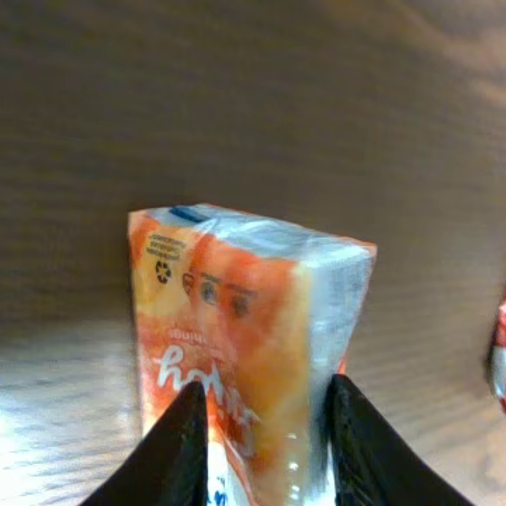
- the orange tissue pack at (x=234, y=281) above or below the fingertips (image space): above
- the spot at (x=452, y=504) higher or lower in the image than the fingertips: lower
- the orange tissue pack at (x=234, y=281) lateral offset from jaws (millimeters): 4 to the left
